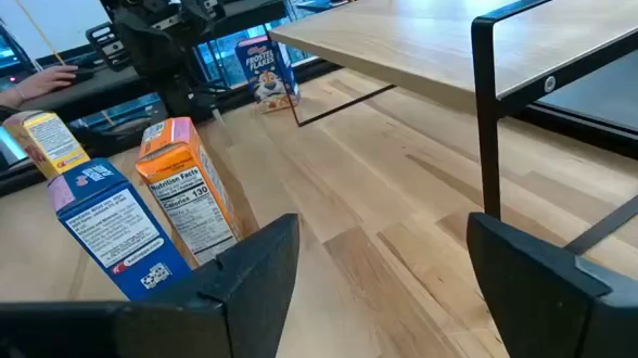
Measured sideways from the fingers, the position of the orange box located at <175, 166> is 14.1 centimetres to the left.
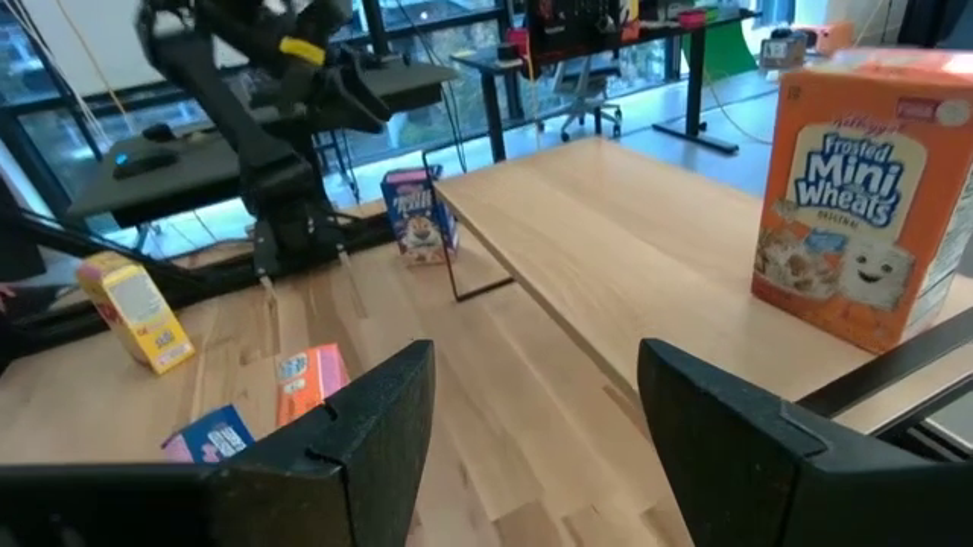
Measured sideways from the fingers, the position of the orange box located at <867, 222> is 14.7 centimetres to the right.
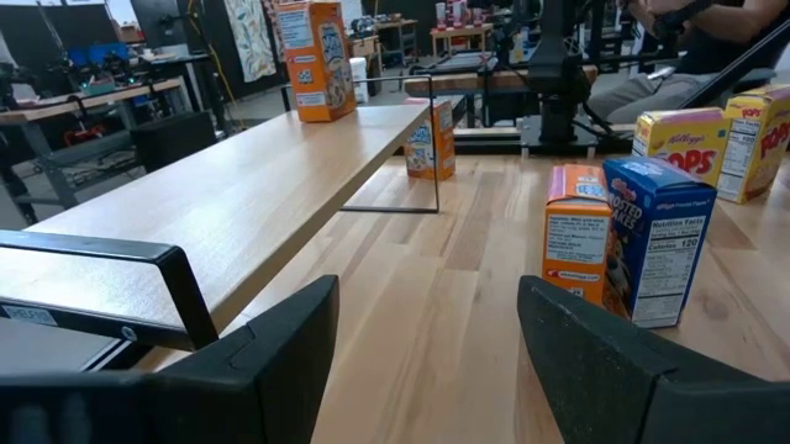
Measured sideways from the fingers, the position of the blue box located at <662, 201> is 16.6 centimetres to the right.
